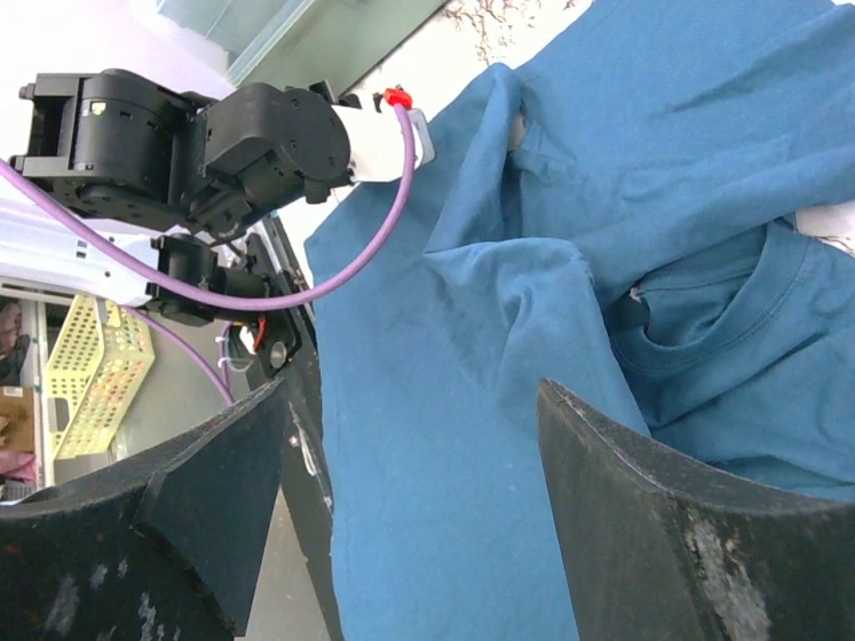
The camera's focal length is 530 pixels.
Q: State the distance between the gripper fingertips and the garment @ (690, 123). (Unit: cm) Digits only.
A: 27.9
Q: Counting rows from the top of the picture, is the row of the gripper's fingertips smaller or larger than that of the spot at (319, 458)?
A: smaller
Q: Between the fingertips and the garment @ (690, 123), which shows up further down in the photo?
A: the fingertips
